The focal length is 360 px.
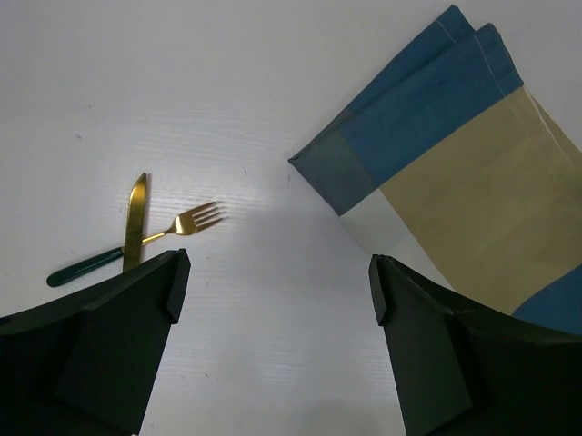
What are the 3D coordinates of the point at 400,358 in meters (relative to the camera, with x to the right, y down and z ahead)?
(0.036, 0.045, 0.117)

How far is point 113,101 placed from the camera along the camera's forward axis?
353 millimetres

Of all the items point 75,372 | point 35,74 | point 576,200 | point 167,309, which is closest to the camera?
point 75,372

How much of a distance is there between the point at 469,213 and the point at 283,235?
7.68 inches

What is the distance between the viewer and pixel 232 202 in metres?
0.361

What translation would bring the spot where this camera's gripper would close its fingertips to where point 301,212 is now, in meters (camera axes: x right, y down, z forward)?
(0.017, -0.026, 0.215)

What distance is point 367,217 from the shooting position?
364 mm

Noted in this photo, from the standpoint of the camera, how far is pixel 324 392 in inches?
14.88

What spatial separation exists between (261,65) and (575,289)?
406mm

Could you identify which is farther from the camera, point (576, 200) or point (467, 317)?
point (576, 200)

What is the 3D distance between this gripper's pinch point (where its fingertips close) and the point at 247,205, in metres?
0.218

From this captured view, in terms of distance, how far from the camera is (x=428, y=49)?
1.174 feet

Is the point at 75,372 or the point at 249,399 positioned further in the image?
the point at 249,399

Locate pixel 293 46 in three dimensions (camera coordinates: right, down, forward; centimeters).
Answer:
(0.2, -17.5, 35.6)

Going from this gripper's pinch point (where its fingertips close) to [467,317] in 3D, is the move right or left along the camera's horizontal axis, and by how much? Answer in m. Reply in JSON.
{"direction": "right", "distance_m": 0.047}

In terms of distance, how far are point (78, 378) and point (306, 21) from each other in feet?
1.208

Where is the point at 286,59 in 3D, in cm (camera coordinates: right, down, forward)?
(-0.4, -16.2, 35.6)

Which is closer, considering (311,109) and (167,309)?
(167,309)

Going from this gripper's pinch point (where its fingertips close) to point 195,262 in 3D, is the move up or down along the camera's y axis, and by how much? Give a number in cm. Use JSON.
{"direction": "down", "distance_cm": 2.5}

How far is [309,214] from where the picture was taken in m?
0.365

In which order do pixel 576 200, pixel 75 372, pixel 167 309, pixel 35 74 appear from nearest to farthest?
pixel 75 372 → pixel 167 309 → pixel 35 74 → pixel 576 200

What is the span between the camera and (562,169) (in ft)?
1.223

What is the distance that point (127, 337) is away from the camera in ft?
0.341

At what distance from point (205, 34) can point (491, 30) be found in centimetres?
28.9

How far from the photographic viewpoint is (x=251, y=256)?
14.36 inches

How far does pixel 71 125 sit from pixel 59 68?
5.7 centimetres

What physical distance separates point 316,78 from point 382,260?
0.877 feet
